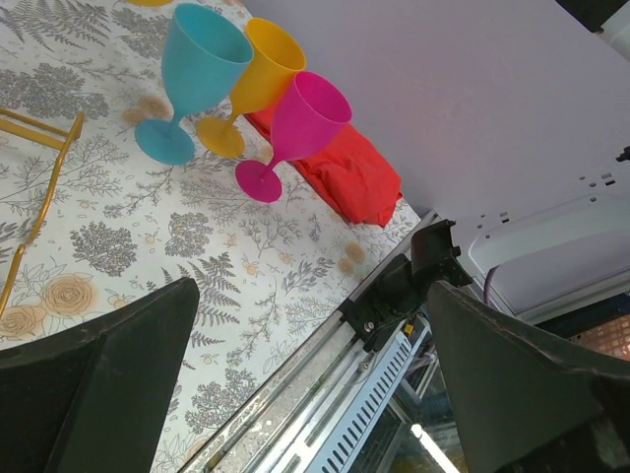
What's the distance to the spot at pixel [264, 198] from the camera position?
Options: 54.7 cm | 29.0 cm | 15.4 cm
54.7 cm
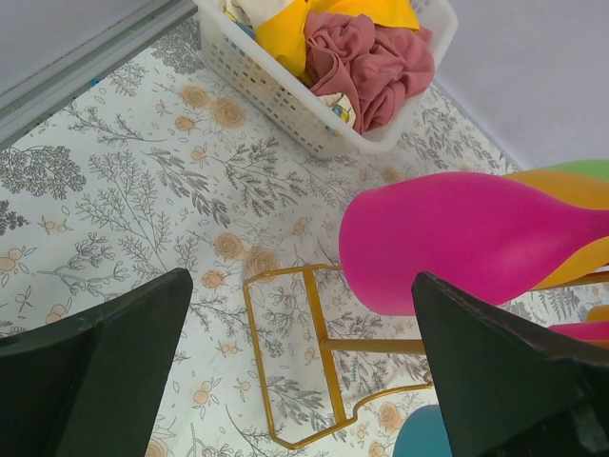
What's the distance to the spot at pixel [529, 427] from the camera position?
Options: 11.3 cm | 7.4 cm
7.4 cm
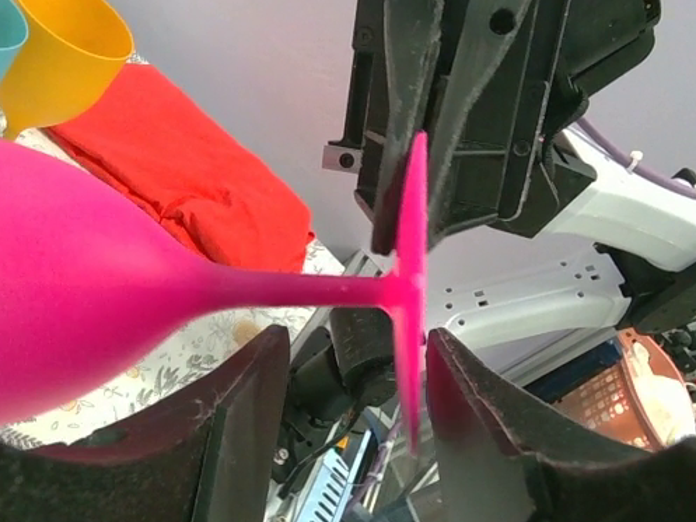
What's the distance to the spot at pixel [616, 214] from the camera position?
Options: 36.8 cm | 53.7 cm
36.8 cm
